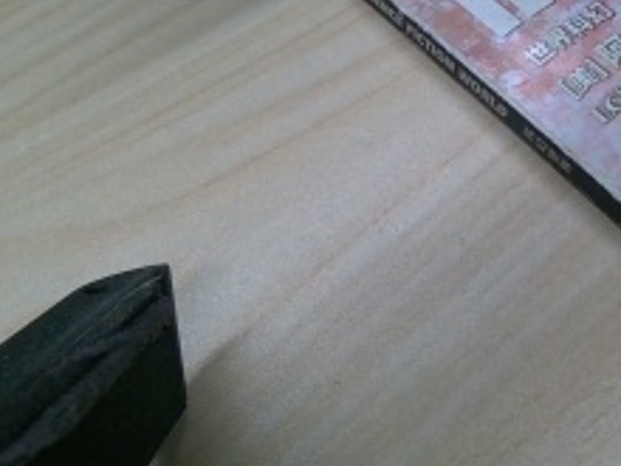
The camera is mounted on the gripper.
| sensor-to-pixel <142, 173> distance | 13 cm |
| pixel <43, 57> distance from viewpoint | 14 cm |
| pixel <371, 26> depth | 13 cm |
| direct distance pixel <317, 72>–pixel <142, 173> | 4 cm |
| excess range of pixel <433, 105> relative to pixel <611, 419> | 3 cm |
